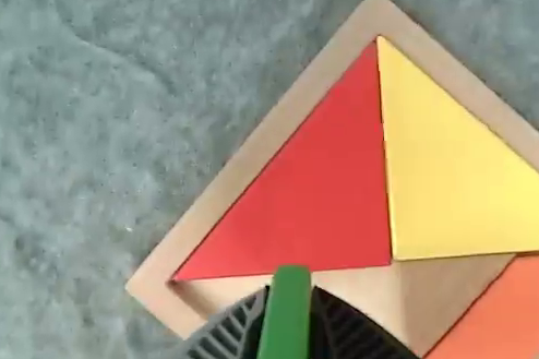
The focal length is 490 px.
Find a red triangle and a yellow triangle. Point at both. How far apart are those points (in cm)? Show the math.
Red triangle: at (303, 196), depth ≈ 14.6 cm
Yellow triangle: at (462, 186), depth ≈ 14.5 cm
Difference in the image plane ≈ 4.6 cm
Depth difference = 14.6 - 14.5 = 0.1 cm
Total distance = √(difference in the image plane² + depth difference²) = √(4.6² + 0.1²) = 4.6 cm
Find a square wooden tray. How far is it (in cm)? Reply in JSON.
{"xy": [263, 147], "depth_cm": 14.5}
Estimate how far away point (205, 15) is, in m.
0.148
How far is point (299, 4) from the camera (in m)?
0.147
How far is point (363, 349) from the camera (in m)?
0.101
